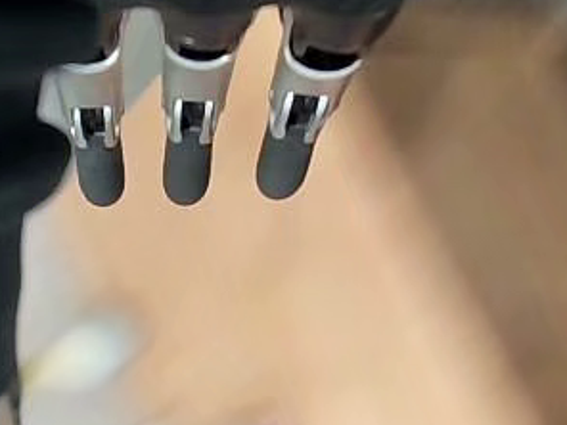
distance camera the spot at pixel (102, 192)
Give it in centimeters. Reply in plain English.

The depth of the spot at pixel (102, 192) is 15.5 cm.

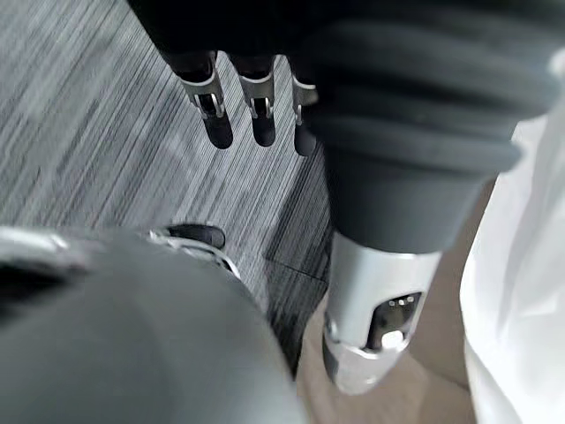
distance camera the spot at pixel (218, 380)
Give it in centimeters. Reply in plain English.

The depth of the spot at pixel (218, 380) is 8.4 cm.

